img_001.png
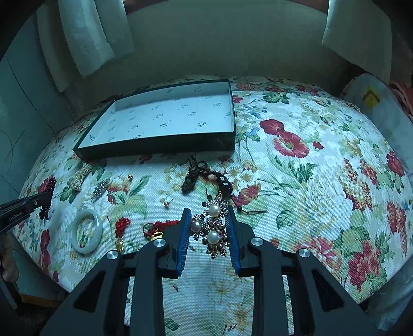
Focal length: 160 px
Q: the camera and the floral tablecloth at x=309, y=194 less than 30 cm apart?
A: Yes
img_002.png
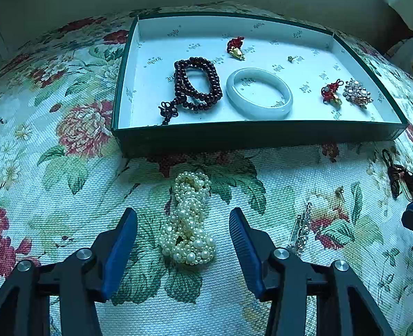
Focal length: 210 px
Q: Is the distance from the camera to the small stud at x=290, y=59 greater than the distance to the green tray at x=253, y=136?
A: Yes
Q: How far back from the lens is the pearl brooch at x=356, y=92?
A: 21.6 cm
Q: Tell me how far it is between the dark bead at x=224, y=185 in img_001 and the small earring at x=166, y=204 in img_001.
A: 7.3 cm
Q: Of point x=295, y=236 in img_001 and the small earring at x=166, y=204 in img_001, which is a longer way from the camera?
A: The small earring at x=166, y=204 in img_001
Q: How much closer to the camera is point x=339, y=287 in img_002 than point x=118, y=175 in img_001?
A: 17.0 cm
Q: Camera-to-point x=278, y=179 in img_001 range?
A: 19.3 cm
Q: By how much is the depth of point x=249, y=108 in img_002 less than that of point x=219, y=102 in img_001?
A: 14.1 cm
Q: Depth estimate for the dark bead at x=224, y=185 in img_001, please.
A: 18.1 cm
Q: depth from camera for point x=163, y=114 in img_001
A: 32.2 cm
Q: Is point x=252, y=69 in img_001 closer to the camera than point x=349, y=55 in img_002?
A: No
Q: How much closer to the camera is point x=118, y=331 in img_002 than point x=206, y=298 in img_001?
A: 2.3 cm
